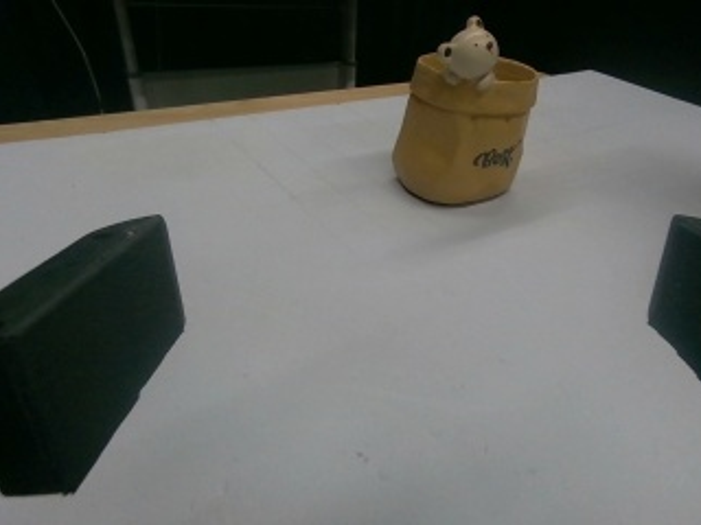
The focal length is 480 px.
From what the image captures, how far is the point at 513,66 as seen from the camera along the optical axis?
0.301m

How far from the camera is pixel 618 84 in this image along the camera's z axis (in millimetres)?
591

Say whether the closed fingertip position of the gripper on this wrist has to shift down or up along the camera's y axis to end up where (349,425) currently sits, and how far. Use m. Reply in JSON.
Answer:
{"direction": "down", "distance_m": 0.062}

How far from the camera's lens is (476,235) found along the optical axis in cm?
27.3

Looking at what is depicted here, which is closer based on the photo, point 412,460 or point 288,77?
point 412,460

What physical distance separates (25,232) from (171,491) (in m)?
0.176

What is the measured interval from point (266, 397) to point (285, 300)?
5.4 centimetres

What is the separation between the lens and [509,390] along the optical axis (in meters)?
0.181

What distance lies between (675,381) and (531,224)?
12.7cm

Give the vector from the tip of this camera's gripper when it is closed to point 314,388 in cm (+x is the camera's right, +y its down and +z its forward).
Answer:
(-2.8, 5.2, 7.3)

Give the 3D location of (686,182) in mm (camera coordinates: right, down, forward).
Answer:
(265, -63, 351)

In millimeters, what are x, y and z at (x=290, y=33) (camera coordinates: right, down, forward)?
(-207, -799, 1681)

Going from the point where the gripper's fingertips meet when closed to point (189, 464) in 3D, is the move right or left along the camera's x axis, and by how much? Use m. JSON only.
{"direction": "left", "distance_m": 0.065}

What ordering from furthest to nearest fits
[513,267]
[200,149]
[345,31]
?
[345,31] → [200,149] → [513,267]

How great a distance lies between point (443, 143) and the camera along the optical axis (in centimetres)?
27.7

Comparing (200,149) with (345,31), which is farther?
(345,31)

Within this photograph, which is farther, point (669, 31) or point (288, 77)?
point (288, 77)

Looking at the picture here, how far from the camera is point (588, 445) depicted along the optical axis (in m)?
0.162

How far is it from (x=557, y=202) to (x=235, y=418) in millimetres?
250

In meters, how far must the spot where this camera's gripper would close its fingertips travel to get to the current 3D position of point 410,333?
0.105

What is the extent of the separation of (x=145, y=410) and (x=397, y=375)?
91 mm

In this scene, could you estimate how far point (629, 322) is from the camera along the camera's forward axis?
0.216 metres

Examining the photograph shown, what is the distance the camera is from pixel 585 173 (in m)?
0.354

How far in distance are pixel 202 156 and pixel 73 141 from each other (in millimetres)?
94

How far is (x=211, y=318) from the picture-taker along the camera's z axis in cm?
20.9

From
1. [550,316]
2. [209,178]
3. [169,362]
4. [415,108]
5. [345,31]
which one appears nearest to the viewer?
[169,362]

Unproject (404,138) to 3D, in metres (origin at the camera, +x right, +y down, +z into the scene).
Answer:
(0.034, -0.078, 0.300)
